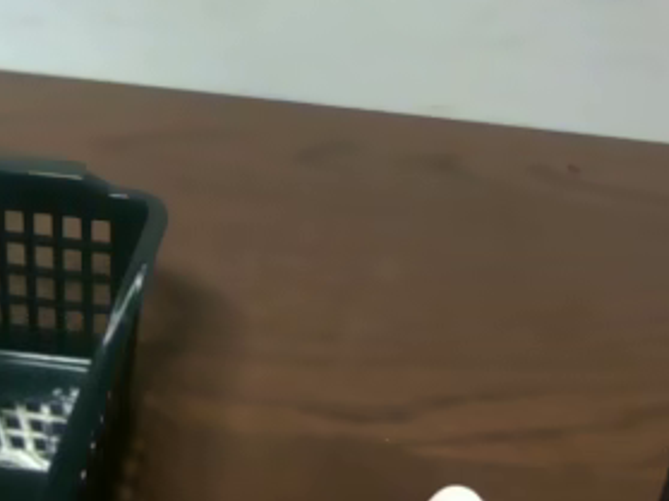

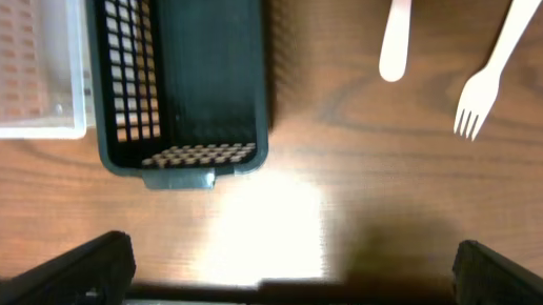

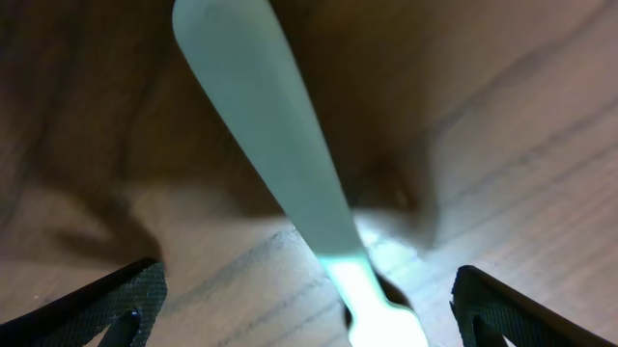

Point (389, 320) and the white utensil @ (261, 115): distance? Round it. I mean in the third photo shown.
~8cm
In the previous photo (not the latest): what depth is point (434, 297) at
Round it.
It's 31cm away.
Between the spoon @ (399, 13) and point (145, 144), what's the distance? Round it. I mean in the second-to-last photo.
Roughly 25cm in a straight line.
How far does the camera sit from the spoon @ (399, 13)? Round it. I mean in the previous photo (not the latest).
Maybe 28cm.
